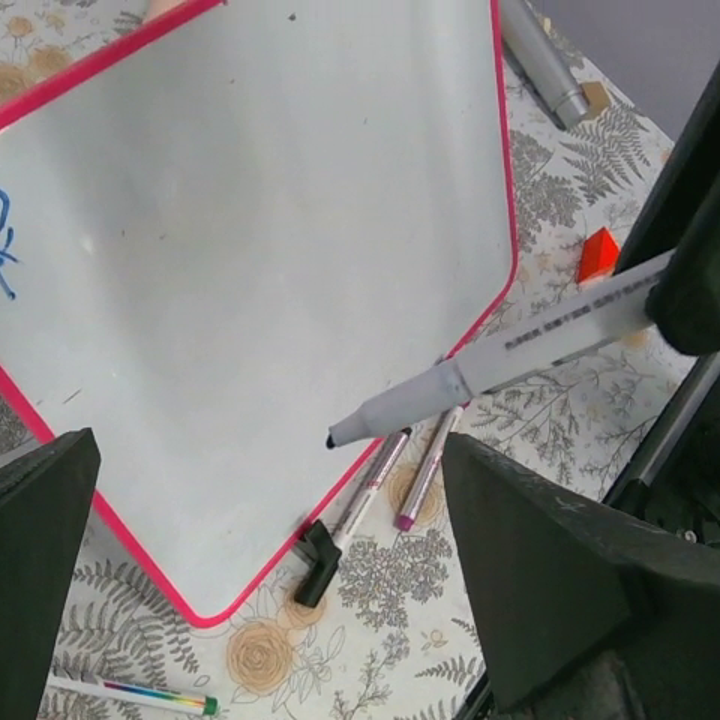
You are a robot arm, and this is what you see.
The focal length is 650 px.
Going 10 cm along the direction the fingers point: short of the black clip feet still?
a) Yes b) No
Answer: b
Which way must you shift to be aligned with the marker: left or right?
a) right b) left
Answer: a
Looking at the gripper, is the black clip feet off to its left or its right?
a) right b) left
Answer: a
